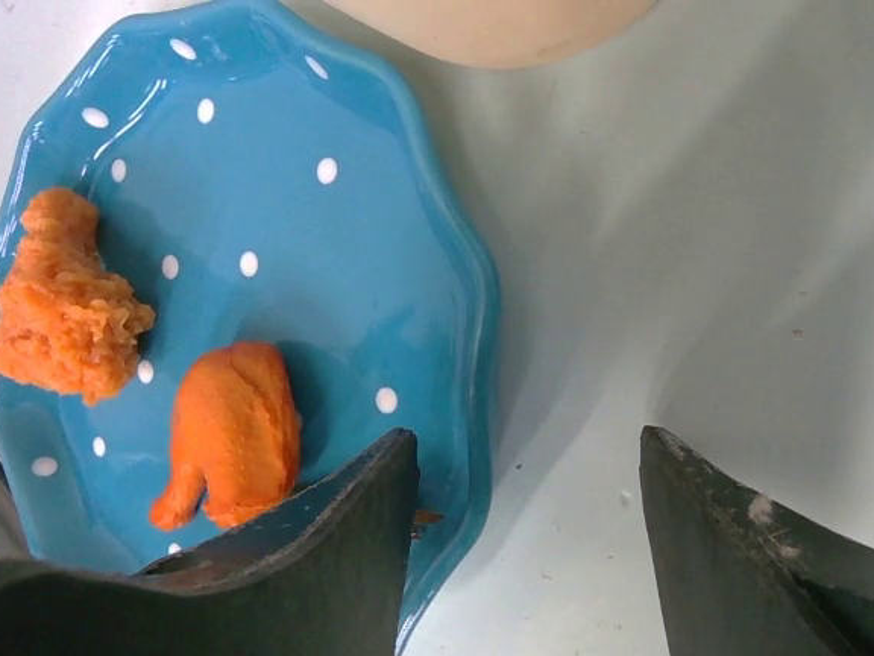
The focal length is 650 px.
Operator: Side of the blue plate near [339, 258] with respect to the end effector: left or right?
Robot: left
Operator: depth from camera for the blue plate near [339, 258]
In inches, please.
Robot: 7.1
